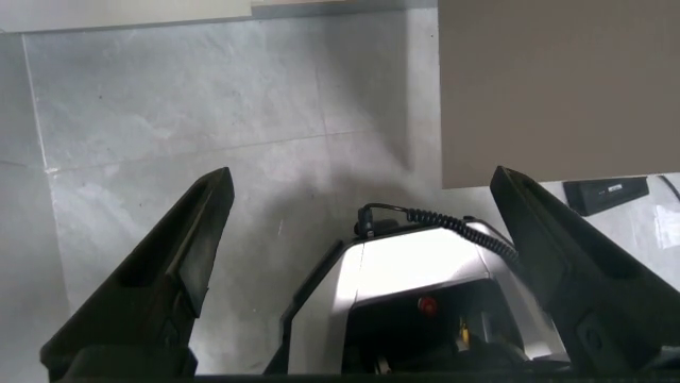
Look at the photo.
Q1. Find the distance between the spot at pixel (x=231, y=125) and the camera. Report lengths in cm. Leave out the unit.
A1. 72.4

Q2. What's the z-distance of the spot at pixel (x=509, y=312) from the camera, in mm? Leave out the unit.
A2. 570

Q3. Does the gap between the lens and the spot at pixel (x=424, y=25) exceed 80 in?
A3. no

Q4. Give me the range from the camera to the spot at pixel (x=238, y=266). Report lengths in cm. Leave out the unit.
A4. 74.3

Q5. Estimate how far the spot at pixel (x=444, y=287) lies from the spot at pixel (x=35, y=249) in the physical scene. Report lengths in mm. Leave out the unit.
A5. 713

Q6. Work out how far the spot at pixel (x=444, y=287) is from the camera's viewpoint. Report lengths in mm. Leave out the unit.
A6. 573

